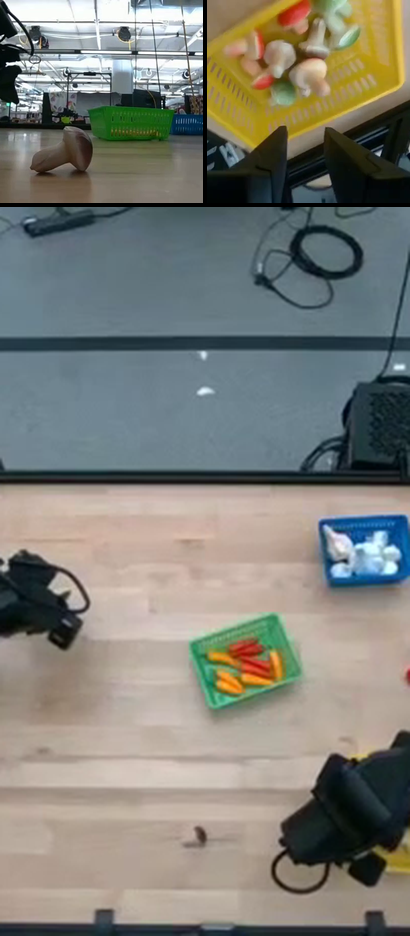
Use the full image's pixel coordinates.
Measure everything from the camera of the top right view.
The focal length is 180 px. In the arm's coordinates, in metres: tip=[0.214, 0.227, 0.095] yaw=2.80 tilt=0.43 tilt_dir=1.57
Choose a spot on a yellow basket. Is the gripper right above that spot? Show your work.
Yellow basket: at (210, 84)
Spot straight below the gripper: (290, 65)
Gap right in the picture ≈ -0.068 m
Gap up in the picture ≈ -0.005 m
Picture right, in the arm's axes = (cos(yaw), sin(yaw)) = (cos(2.80), sin(2.80)) = (-0.942, 0.335)
Picture up, in the arm's axes = (-sin(yaw), cos(yaw)) = (-0.335, -0.942)
Move = gap right × picture right + gap up × picture up = -0.068 × (-0.942, 0.335) + (-0.005) × (-0.335, -0.942) = (0.066, -0.018) m
Target = tip + move = (0.214, 0.227) + (0.066, -0.018) = (0.280, 0.209) m
Distance to move = √(0.066² + (-0.018)²) = 0.068 m
Lined up (within 0.02 m)? 0.068 ≥ 0.02, so no
